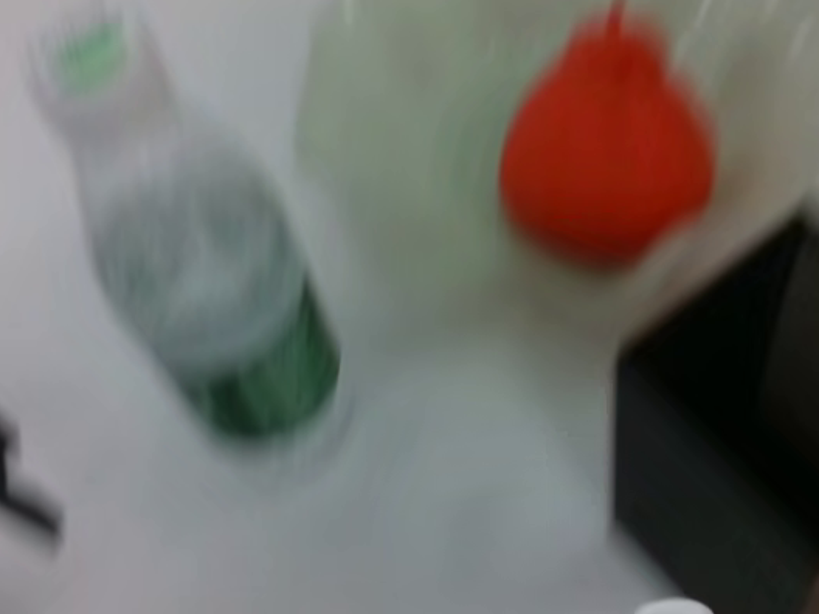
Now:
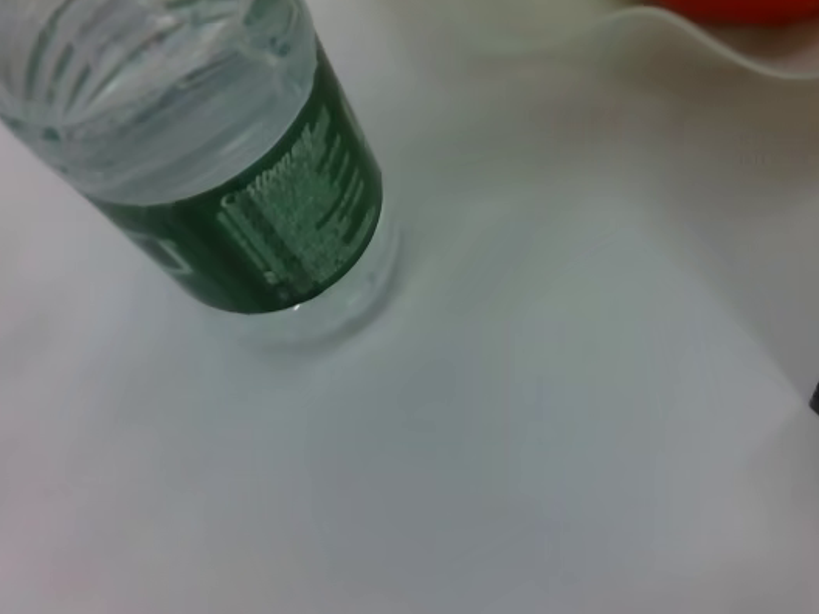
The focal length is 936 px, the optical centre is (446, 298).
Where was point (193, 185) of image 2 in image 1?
[223, 353]
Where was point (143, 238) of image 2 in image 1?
[185, 384]
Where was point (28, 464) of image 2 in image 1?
[75, 545]
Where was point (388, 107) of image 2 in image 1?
[348, 301]
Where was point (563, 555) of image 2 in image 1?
[448, 610]
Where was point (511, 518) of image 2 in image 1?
[414, 585]
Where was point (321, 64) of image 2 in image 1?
[306, 282]
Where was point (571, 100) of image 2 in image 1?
[473, 303]
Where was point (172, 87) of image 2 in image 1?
[220, 297]
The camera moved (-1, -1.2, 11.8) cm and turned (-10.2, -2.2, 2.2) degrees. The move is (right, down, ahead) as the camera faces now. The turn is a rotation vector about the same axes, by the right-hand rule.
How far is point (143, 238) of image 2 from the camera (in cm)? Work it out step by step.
In image 1: (185, 384)
Lens distortion: small
Corrected for the turn = (185, 384) rotated by (10.2, 2.2, -2.2) degrees = (224, 226)
Disparity in x = 224 − 143 = 81 px
Pixels from centre = 224 − 446 = -222 px
Depth = (focal length × move right − pixels from centre × move ahead) ÷ disparity = (936 × (-1) − (-222) × 11.8) ÷ 81 = (-936 − (-2619.6)) ÷ 81 = 1683.6 ÷ 81 = 20.8 cm
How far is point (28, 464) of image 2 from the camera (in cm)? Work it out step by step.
In image 1: (75, 545)
Lens distortion: small
Corrected for the turn = (75, 545) rotated by (10.2, 2.2, -2.2) degrees = (133, 383)
Disparity in x = 133 − 28 = 105 px
Pixels from centre = 133 − 446 = -313 px
Depth = (focal length × move right − pixels from centre × move ahead) ÷ disparity = (936 × (-1) − (-313) × 11.8) ÷ 105 = (-936 − (-3693.4)) ÷ 105 = 2757.4 ÷ 105 = 26.3 cm
